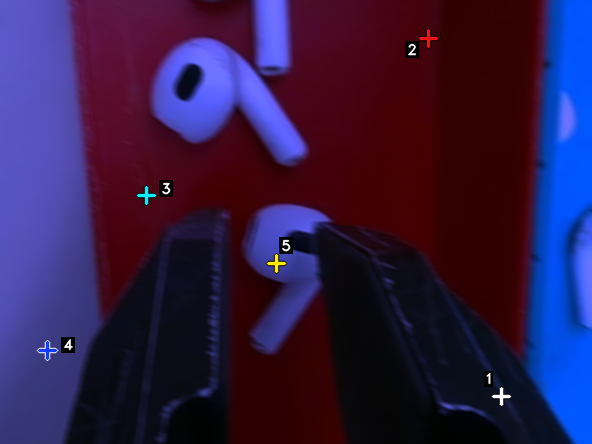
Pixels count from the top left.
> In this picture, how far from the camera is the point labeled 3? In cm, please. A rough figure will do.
I'd say 12 centimetres.
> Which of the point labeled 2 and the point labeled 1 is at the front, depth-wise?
The point labeled 1 is the nearer one.
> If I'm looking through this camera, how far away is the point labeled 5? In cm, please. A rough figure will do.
The camera is 12 centimetres from the point labeled 5.
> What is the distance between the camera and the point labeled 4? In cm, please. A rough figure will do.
Approximately 12 centimetres.
